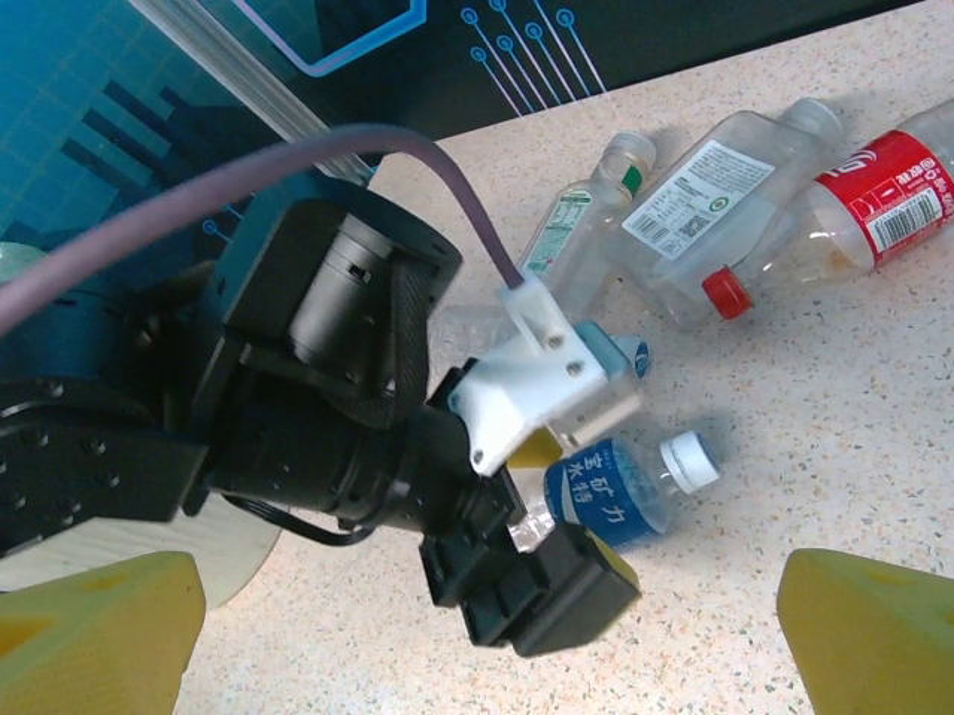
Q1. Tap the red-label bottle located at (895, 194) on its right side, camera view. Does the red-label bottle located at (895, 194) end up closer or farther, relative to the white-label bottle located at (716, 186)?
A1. closer

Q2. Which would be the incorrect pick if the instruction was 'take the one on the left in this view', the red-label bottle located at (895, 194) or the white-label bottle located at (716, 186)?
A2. the red-label bottle

